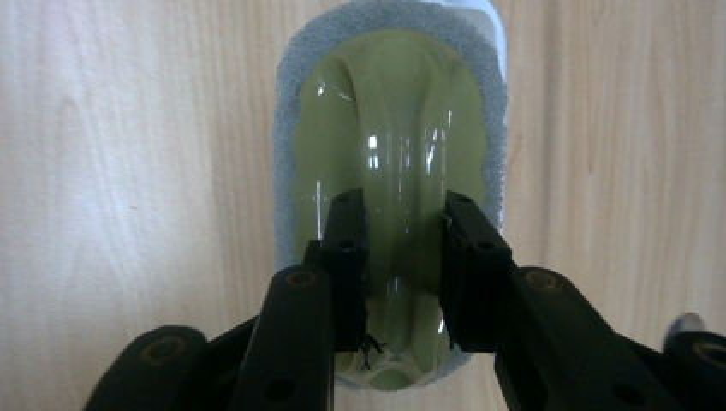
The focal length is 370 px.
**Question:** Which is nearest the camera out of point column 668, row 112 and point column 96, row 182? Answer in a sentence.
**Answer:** Measured from the camera, the closer of point column 668, row 112 and point column 96, row 182 is point column 96, row 182.

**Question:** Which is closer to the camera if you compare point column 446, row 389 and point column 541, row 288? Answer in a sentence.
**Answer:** Of point column 446, row 389 and point column 541, row 288, the lower depth value goes to point column 541, row 288.

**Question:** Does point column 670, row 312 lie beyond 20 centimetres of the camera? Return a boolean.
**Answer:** True

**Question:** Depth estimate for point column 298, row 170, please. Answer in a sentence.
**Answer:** Seen from the camera, point column 298, row 170 lies at a depth of 10.9 centimetres.

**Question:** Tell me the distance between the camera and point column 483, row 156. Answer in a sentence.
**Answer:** Measured from the camera, point column 483, row 156 is 12.5 centimetres away.

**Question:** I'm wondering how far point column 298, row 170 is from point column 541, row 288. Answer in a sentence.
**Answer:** From point column 541, row 288 to point column 298, row 170 it is 7.0 centimetres.

